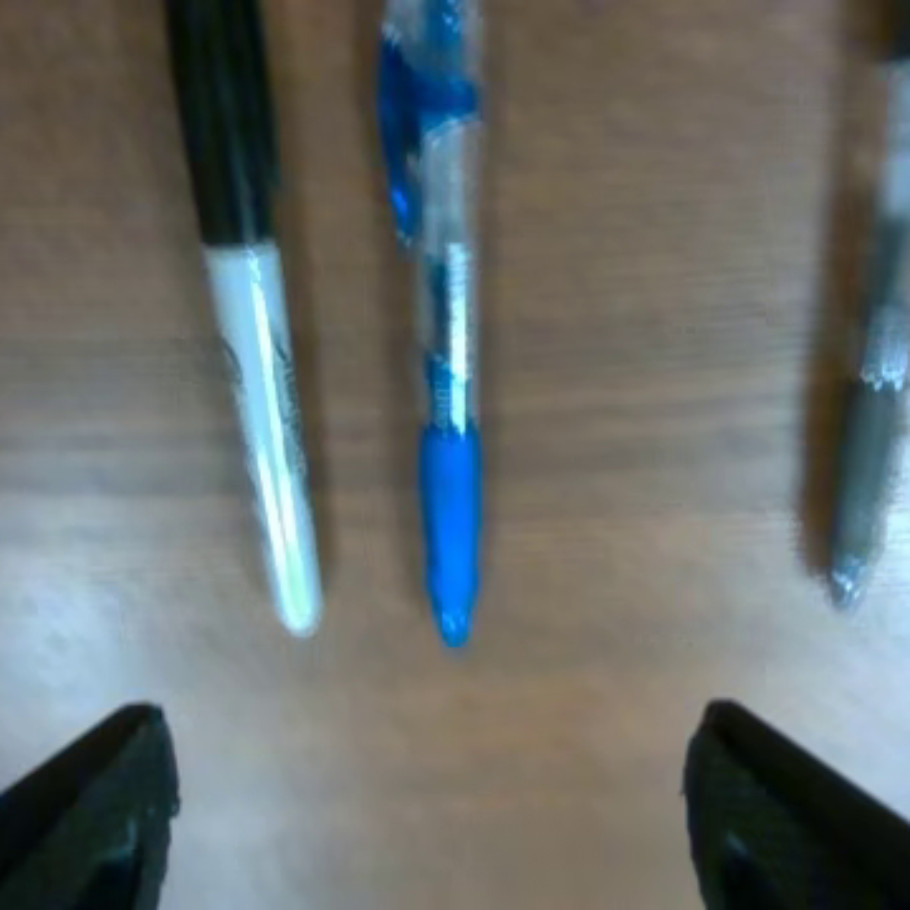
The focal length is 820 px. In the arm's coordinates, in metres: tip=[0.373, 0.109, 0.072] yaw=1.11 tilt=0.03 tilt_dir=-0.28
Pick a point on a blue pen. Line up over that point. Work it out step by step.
Blue pen: at (441, 380)
Spot straight below the gripper: (438, 458)
Error right in the image ≈ 0.000 m
Error up in the image ≈ 0.016 m
Image right, in the arm's axes = (cos(yaw), sin(yaw)) = (cos(1.11), sin(1.11)) = (0.445, 0.896)
Image up, in the arm's axes = (-sin(yaw), cos(yaw)) = (-0.896, 0.445)
Move = error right * image right + error up * image up = 0.000 * (0.445, 0.896) + 0.016 * (-0.896, 0.445) = (-0.014, 0.007) m
New position = tip + move = (0.373, 0.109) + (-0.014, 0.007) = (0.359, 0.116) m
Distance to move = sqrt((-0.014)^2 + 0.007^2) = 0.016 m
Lined up already (within 0.02 m)? 0.016 < 0.02, so yes
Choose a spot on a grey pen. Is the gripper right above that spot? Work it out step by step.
Grey pen: at (878, 355)
Spot straight below the gripper: (438, 458)
Error right in the image ≈ 0.082 m
Error up in the image ≈ 0.021 m
Image right, in the arm's axes = (cos(yaw), sin(yaw)) = (cos(1.11), sin(1.11)) = (0.445, 0.896)
Image up, in the arm's axes = (-sin(yaw), cos(yaw)) = (-0.896, 0.445)
Move = error right * image right + error up * image up = 0.082 * (0.445, 0.896) + 0.021 * (-0.896, 0.445) = (0.018, 0.083) m
New position = tip + move = (0.373, 0.109) + (0.018, 0.083) = (0.391, 0.192) m
Distance to move = sqrt(0.018^2 + 0.083^2) = 0.085 m
Lined up (within 0.02 m)? 0.085 >= 0.02, so no
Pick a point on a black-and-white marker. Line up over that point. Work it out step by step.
Black-and-white marker: at (254, 355)
Spot straight below the gripper: (438, 458)
Error right in the image ≈ -0.032 m
Error up in the image ≈ 0.022 m
Image right, in the arm's axes = (cos(yaw), sin(yaw)) = (cos(1.11), sin(1.11)) = (0.445, 0.896)
Image up, in the arm's axes = (-sin(yaw), cos(yaw)) = (-0.896, 0.445)
Move = error right * image right + error up * image up = -0.032 * (0.445, 0.896) + 0.022 * (-0.896, 0.445) = (-0.034, -0.019) m
New position = tip + move = (0.373, 0.109) + (-0.034, -0.019) = (0.339, 0.090) m
Distance to move = sqrt((-0.034)^2 + (-0.019)^2) = 0.039 m
Lined up already (within 0.02 m)? 0.039 >= 0.02, so no
